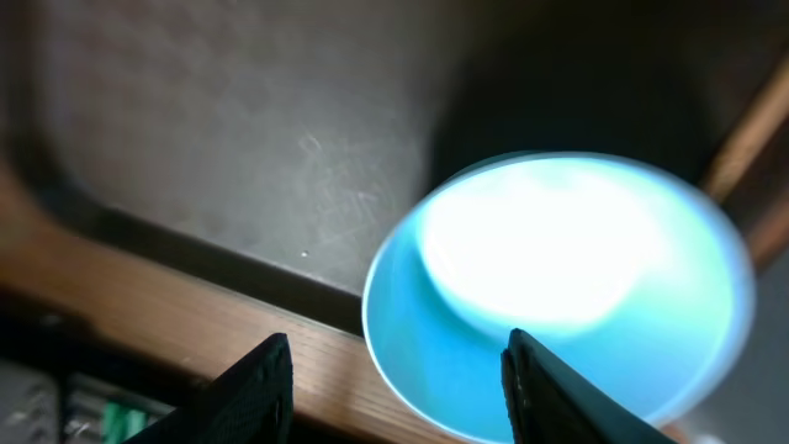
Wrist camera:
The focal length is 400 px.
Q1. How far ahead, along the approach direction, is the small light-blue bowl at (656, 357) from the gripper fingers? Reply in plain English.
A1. It's 0.044 m.

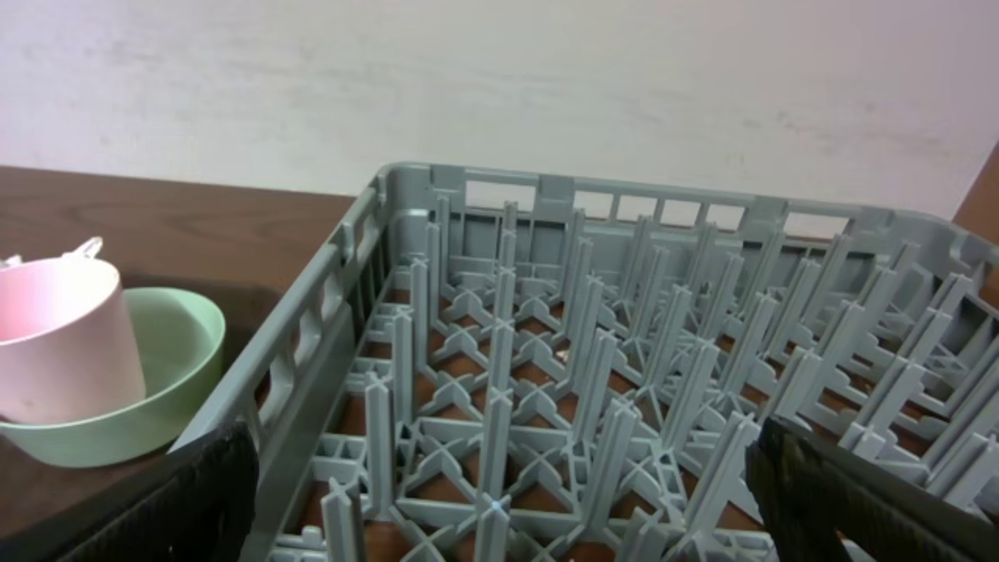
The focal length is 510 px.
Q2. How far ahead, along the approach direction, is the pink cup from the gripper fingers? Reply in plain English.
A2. It's 0.126 m.

